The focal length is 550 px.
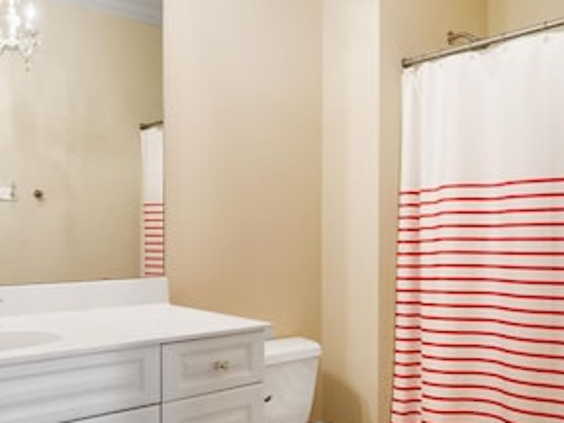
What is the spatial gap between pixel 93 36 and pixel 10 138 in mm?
479

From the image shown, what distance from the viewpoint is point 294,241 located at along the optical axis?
240 cm

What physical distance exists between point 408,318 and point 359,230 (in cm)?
41

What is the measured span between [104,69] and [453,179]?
4.54 ft

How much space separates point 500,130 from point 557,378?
2.92 ft

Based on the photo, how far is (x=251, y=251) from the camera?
2229 millimetres

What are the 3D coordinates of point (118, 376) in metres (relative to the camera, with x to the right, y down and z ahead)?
(-0.41, 0.42, 1.31)

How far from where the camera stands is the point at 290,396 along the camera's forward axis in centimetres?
213

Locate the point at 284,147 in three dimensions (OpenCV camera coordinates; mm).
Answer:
(-8, -265, 2379)

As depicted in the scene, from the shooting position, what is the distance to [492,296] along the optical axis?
220cm

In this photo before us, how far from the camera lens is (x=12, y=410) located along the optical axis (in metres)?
1.12

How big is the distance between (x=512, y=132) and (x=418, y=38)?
24.9 inches

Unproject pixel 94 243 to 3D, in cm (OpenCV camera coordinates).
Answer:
(-65, 11, 181)

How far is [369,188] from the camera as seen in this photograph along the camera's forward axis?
2400 millimetres

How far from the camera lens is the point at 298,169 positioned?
7.98 ft

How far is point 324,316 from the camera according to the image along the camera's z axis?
2514 millimetres

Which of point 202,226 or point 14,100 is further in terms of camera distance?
point 202,226

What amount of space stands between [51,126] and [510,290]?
172 cm

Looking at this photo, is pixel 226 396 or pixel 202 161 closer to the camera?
pixel 226 396

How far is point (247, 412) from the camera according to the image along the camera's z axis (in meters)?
1.61

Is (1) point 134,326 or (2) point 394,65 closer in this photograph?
(1) point 134,326
